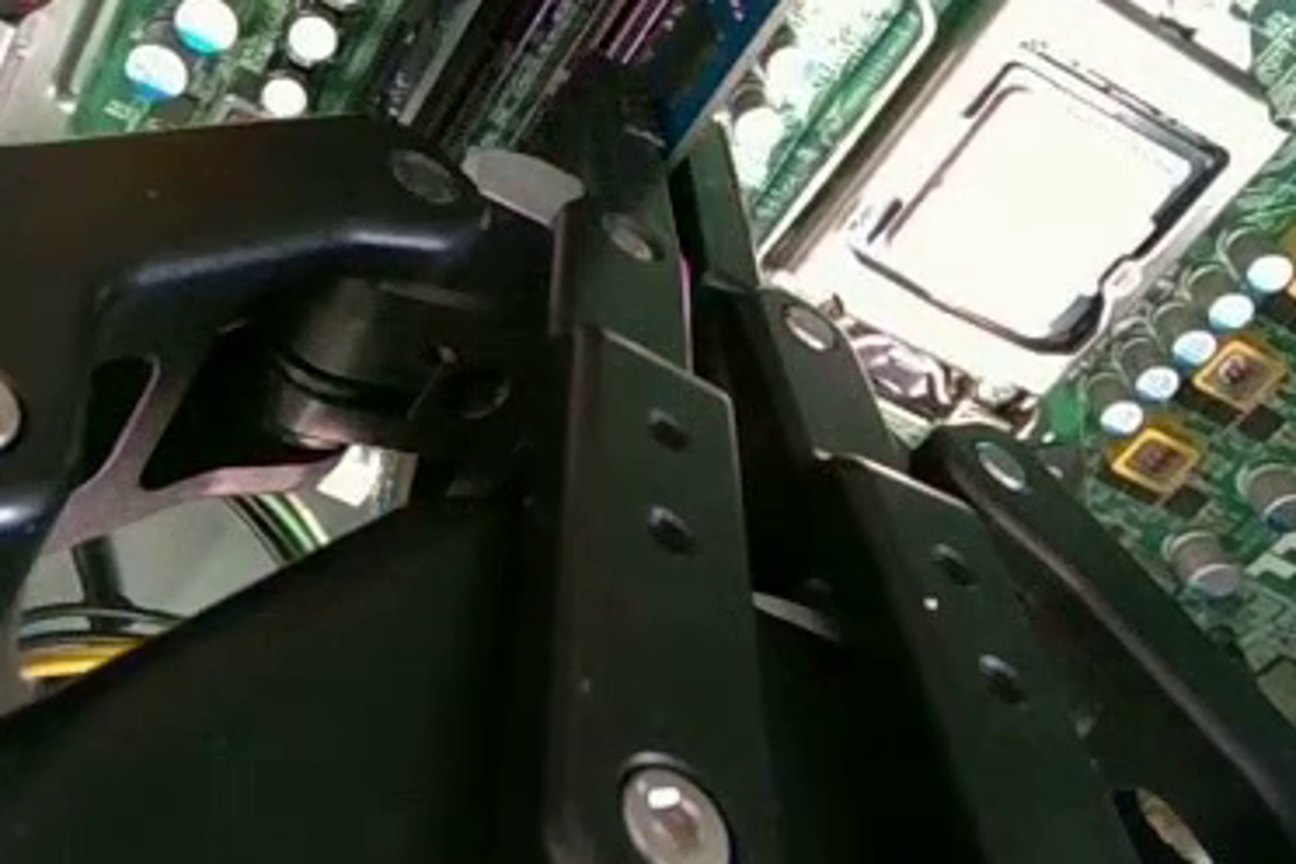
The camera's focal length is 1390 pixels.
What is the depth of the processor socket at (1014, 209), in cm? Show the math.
Physical size ≈ 5.5 cm
Edges: (909, 344), (1163, 21)
Size in pixels = sqrt((1163 - 909)^2 + (344 - 21)^2) = 411 px
Distance from the camera = focal length * physical size / size in pixels = 1390 * 5.5 / 411 = 18.6 cm
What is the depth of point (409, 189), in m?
0.116
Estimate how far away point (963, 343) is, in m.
0.197
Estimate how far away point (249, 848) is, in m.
0.064
